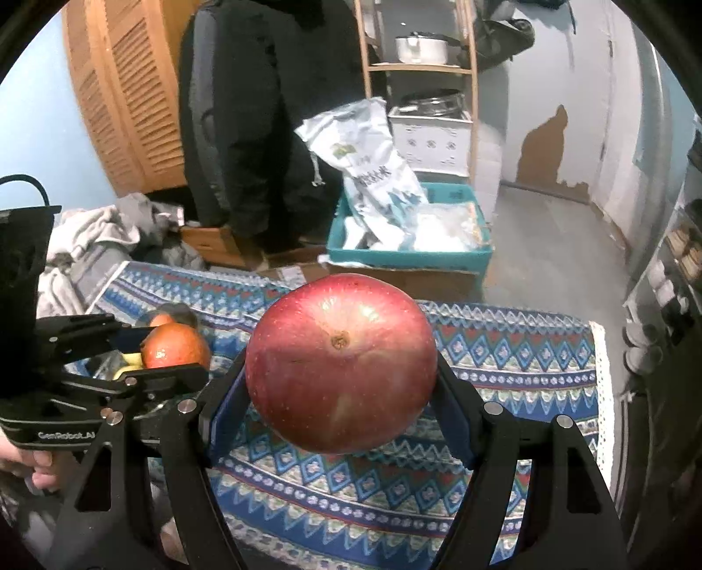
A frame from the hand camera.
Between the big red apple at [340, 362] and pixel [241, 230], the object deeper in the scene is pixel [241, 230].
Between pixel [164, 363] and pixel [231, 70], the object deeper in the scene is pixel [231, 70].
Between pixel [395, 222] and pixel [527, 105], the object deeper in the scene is pixel [527, 105].
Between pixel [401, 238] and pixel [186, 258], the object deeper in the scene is pixel [186, 258].
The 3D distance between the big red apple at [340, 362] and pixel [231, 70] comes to 659 millimetres.
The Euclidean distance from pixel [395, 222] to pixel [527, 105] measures 1211 millimetres.
